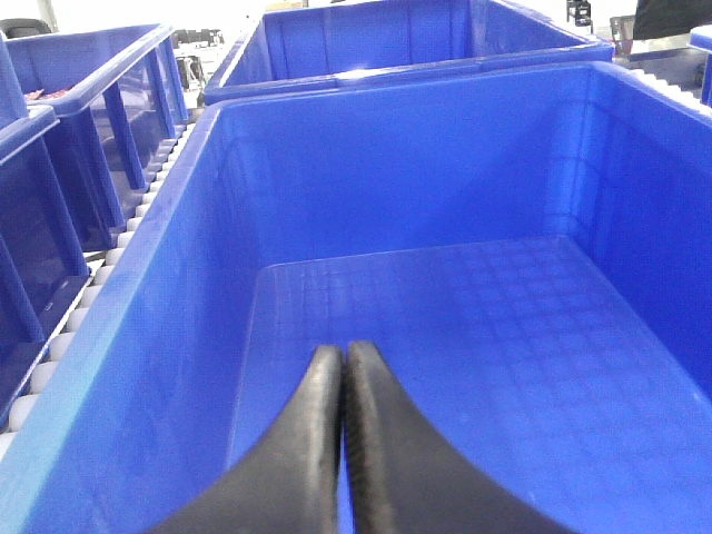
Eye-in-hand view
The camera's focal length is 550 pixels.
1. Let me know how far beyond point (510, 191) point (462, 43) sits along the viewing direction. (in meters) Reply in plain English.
By about 0.35 m.
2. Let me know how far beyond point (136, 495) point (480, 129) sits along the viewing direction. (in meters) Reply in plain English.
By about 0.25 m.
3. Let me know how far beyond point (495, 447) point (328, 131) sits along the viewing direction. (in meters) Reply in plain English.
By about 0.13 m.
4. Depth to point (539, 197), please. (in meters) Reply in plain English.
Depth: 0.50 m.
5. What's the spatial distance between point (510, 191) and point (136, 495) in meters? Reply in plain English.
0.39 m or so.
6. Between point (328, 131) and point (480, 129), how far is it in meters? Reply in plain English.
approx 0.13 m
